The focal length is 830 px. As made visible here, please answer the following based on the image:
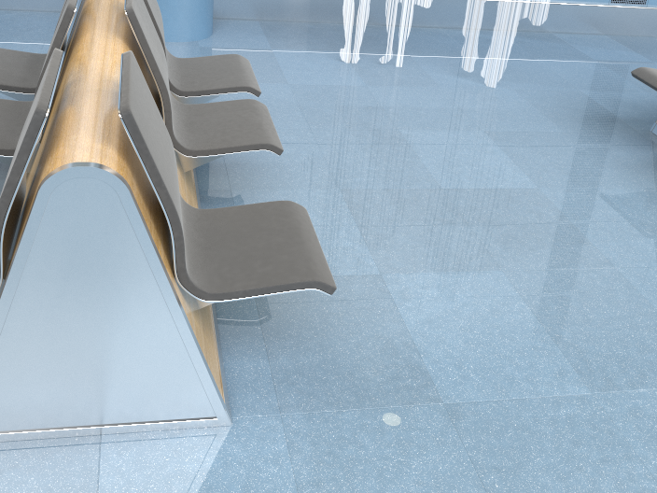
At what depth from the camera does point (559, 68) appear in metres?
5.86

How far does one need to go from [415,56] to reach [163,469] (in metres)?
4.23

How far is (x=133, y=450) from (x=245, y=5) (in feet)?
15.2

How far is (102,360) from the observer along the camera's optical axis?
2.15 meters

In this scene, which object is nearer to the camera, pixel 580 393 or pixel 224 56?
pixel 580 393

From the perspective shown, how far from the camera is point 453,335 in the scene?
2.81m

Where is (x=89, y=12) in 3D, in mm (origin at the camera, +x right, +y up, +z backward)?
(-906, 885, -3101)

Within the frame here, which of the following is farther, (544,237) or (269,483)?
(544,237)

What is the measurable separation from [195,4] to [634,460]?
4235mm

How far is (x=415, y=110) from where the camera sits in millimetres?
4783

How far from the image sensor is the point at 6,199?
77.5 inches

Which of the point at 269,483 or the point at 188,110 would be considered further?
the point at 188,110

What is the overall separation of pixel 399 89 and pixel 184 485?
3468 millimetres

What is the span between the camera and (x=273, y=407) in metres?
2.42

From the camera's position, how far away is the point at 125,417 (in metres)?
2.25

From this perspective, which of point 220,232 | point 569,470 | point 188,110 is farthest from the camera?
point 188,110

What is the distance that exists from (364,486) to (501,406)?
22.0 inches

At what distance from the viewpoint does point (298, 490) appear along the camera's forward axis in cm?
215

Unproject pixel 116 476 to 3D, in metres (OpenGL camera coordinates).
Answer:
(-0.54, -0.58, -2.14)

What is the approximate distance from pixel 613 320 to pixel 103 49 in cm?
200

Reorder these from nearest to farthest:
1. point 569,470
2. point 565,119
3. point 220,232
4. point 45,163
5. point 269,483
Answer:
point 45,163 < point 269,483 < point 569,470 < point 220,232 < point 565,119

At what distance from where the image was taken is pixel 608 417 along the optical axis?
2509 millimetres

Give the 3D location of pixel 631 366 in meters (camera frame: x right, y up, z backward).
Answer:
(1.00, -0.40, -2.75)
